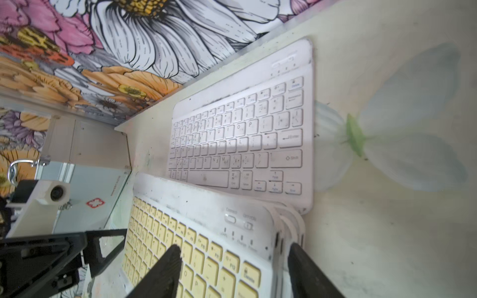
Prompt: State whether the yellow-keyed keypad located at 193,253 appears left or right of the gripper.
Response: That's left.

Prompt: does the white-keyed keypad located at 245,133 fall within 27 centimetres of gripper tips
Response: yes

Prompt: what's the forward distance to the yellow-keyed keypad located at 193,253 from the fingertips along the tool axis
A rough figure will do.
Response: 0.04 metres in the pointing direction.

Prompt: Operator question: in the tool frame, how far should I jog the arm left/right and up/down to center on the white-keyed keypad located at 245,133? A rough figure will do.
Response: You'd move 0.01 metres right and 0.02 metres up.

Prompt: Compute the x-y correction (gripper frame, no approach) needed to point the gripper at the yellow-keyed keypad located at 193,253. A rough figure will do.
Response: Go 0.04 metres left and 0.05 metres down.

